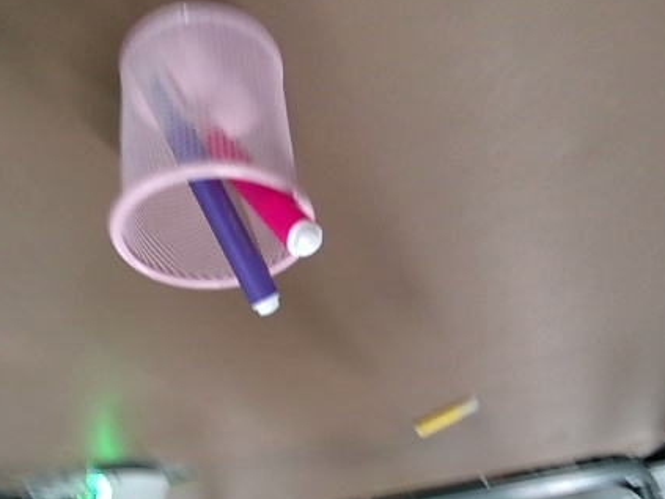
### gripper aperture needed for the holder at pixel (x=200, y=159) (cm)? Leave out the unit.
7.3

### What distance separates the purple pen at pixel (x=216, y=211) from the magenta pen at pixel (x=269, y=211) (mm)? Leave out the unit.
23

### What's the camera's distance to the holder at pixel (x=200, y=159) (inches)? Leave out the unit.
9.0

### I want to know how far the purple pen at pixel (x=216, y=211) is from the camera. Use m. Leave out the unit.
0.257

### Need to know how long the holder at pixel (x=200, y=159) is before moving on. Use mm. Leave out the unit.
131

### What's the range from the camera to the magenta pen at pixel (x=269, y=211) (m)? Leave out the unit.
0.252

